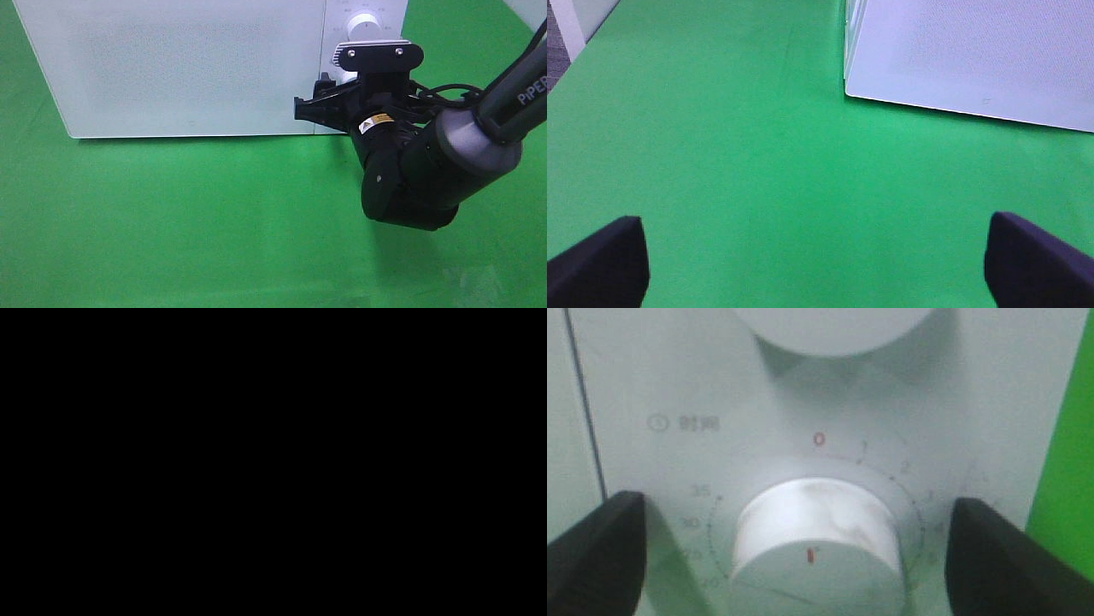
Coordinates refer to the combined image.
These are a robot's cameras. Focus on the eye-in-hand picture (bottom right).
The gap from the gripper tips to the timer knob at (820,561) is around 0.5 in.
